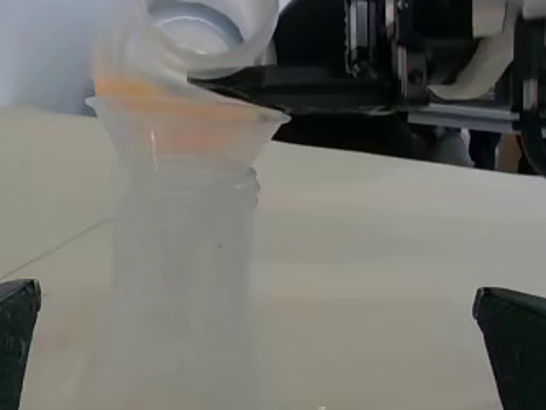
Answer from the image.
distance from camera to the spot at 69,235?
It's roughly 17.5 inches from the lens.
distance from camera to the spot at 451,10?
It's roughly 8.6 inches from the lens.
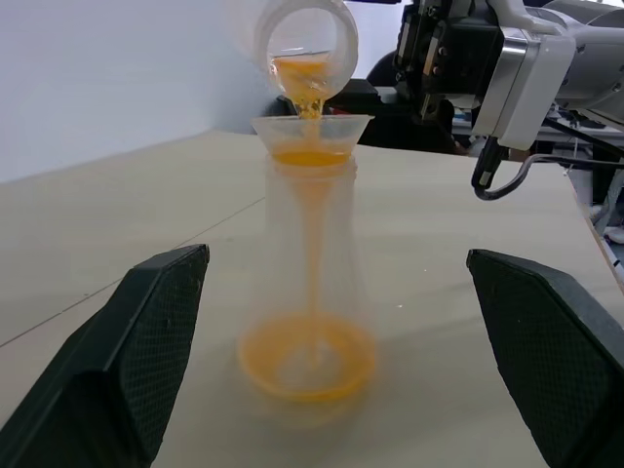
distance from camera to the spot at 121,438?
It's roughly 2.4 inches from the lens.
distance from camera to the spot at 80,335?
It's roughly 2.4 inches from the lens.
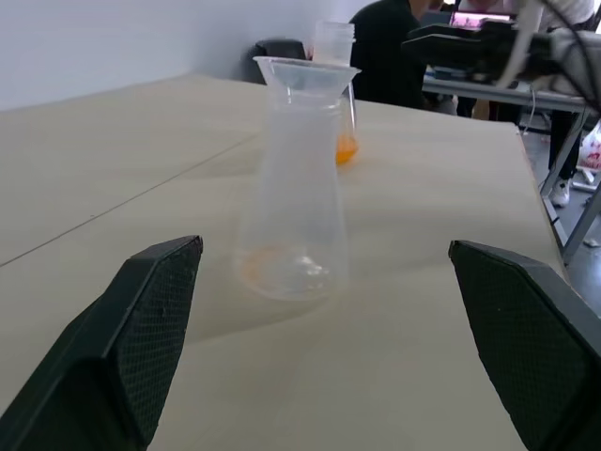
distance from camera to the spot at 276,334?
It's roughly 8.2 inches from the lens.
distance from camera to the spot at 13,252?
It's roughly 9.9 inches from the lens.
